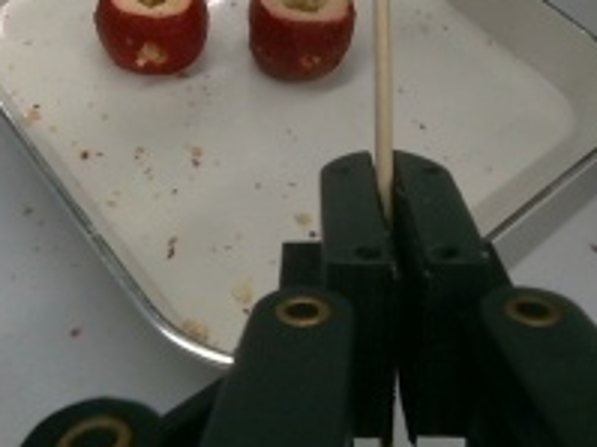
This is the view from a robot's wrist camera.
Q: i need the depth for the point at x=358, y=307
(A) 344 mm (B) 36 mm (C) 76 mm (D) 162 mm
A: C
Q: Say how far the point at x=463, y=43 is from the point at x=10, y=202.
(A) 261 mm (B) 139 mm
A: B
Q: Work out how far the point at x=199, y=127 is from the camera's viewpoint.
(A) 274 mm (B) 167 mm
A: B
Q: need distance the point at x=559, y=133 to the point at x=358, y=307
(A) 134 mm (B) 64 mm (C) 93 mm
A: A
